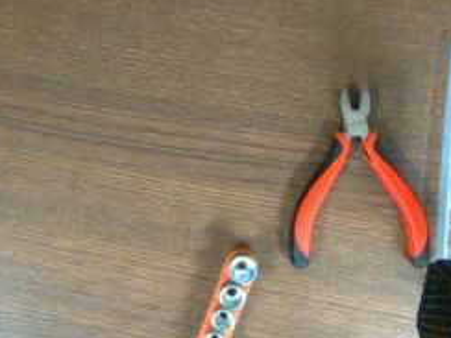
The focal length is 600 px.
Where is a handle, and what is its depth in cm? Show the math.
Location: (324, 180)
Edges: (292, 262), (340, 132)
Span in the image = √((340 - 292)² + (262 - 132)²) = 139 px
Real span ≈ 8.1 cm
Distance = focal length × real span / span in the image = 600 × 8.1 / 139 = 35.0 cm
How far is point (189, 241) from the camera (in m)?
0.361
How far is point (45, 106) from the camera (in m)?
0.373
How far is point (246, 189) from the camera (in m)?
0.362
